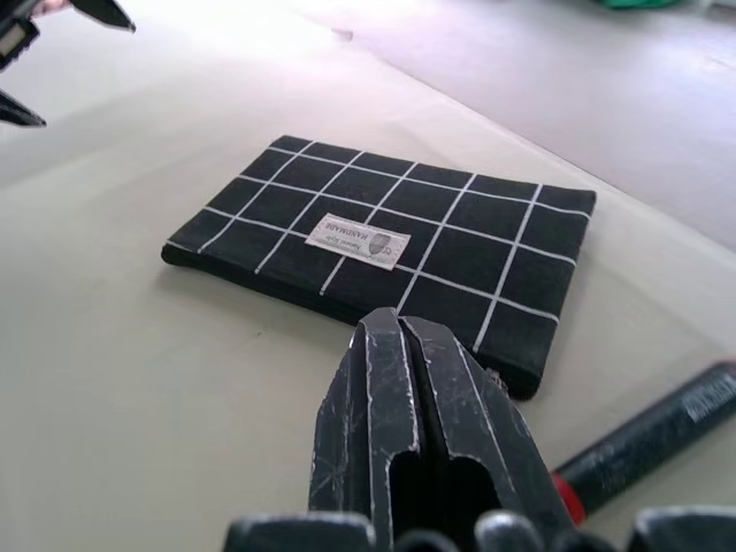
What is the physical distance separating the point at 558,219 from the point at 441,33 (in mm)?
300

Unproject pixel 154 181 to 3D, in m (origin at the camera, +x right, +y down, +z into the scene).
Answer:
(-0.142, -0.065, 0.309)

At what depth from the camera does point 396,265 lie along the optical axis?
218 mm

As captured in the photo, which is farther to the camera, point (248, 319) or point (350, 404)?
point (248, 319)

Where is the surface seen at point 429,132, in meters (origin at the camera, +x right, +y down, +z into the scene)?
(0.048, -0.102, 0.321)

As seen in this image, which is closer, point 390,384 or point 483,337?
point 390,384

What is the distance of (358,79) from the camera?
39.0cm

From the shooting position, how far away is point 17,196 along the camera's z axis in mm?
312

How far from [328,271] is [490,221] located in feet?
0.284

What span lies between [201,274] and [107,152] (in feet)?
0.550

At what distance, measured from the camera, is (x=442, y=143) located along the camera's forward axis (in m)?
0.308

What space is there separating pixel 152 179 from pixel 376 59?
232mm

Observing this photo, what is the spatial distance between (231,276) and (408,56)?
291mm

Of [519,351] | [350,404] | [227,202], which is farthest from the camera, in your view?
[227,202]

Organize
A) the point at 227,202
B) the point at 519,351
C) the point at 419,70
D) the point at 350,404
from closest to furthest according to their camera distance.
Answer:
the point at 350,404 → the point at 519,351 → the point at 227,202 → the point at 419,70

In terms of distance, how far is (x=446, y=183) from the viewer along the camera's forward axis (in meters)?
0.260

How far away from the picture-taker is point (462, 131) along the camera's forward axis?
32.0 cm

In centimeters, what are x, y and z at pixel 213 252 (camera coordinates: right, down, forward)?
(-7.9, -1.3, 24.0)

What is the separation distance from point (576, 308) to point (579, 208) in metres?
0.061

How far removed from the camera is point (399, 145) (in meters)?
0.309

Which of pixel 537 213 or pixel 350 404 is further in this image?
pixel 537 213

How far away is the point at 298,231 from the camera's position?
0.798ft

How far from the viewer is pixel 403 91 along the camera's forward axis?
372 mm
